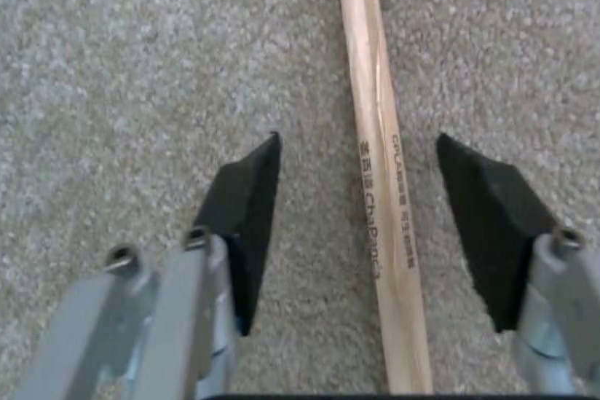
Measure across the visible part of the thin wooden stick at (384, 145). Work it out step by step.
Physical size ≈ 1.8 cm
Edges: (359, 149), (400, 144)
Apparent size = √((400 - 359)² + (149 - 144)²) = 41 px
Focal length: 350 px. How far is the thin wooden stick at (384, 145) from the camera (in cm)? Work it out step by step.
Depth = focal length · physical size / apparent size = 350 · 1.8 / 41 = 15.4 cm
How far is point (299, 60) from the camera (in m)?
0.173
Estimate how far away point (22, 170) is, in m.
0.187
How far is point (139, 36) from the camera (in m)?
0.180
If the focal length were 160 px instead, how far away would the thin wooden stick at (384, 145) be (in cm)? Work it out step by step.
Depth = focal length · physical size / apparent size = 160 · 1.8 / 41 = 7.0 cm
